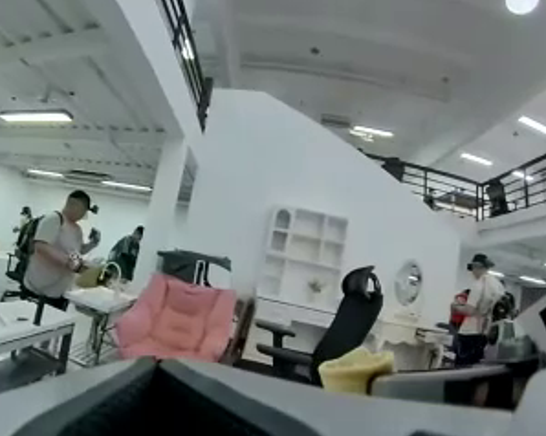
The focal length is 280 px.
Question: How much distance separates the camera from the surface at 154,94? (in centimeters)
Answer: In this image, the depth of the surface at 154,94 is roughly 216.2cm.

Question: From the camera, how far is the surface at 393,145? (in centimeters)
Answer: The camera is separated from the surface at 393,145 by 818.2cm.

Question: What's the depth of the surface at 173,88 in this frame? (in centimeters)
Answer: The surface at 173,88 sits 235.1cm from the camera.

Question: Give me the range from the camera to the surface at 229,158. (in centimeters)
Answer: The distance from the camera to the surface at 229,158 is 397.4cm.

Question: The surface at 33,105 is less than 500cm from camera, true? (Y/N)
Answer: Y

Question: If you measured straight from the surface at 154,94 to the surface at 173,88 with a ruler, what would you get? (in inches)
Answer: The distance separating the surface at 154,94 and the surface at 173,88 is roughly 9.8in.

